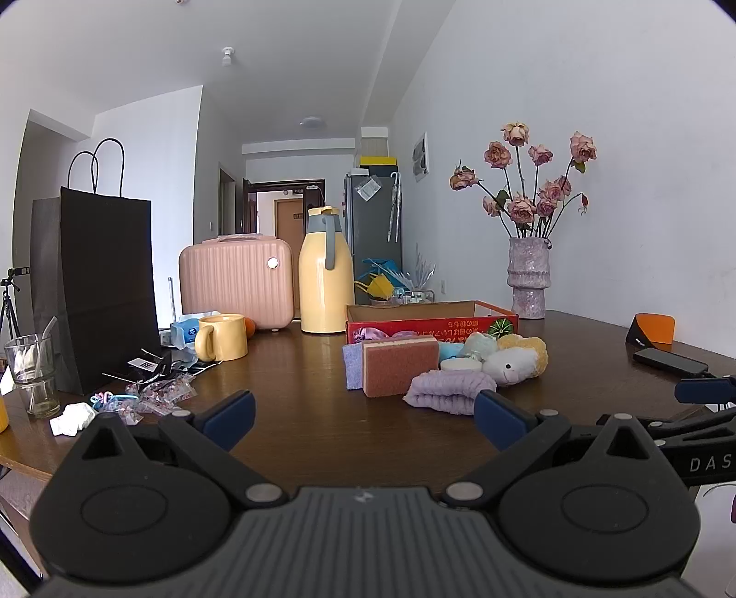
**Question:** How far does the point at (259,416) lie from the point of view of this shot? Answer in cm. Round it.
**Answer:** 38cm

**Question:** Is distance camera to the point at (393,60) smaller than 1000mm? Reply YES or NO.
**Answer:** NO

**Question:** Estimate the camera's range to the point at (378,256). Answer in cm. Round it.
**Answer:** 345cm

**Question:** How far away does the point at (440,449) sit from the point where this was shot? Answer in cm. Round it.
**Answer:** 30cm

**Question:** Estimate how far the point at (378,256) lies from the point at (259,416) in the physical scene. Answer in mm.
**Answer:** 3152mm

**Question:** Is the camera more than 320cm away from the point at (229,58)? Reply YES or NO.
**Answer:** NO

